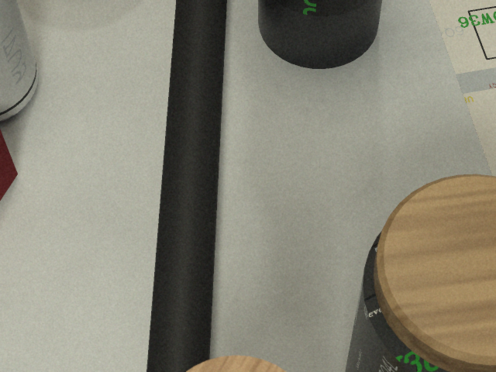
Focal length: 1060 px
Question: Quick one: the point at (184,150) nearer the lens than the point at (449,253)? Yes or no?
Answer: no

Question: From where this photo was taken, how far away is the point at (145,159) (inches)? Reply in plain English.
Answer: Maybe 19.3 inches.

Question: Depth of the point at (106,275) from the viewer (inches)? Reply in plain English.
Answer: The camera is 18.1 inches from the point at (106,275).

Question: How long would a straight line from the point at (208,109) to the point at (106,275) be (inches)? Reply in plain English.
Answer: That's roughly 3.4 inches.

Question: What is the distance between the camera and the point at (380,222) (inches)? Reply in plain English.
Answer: I'd say 18.5 inches.

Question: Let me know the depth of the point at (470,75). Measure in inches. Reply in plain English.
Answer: I'd estimate 20.1 inches.

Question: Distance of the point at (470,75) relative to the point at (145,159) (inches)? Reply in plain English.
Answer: Estimated: 6.3 inches.

